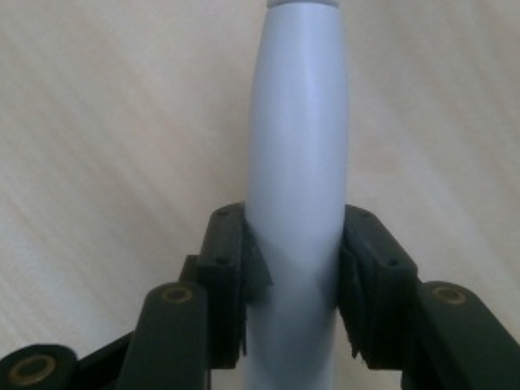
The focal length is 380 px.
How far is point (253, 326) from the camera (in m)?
0.092
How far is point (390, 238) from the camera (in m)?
0.084
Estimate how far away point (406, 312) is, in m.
0.073
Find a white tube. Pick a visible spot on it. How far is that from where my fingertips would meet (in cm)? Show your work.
Where the fingertips would meet: at (283, 229), depth ≈ 11.2 cm
White tube: at (297, 179), depth ≈ 8.4 cm
Forward = object depth − fingertip depth = 8.4 − 11.2 = -2.8 cm
Right of the fingertips ≈ 0.1 cm
Down from the fingertips ≈ -1.3 cm
Distance = √(forward² + right² + down²) = √((-2.8)² + 0.1² + (-1.3)²) = 3.1 cm
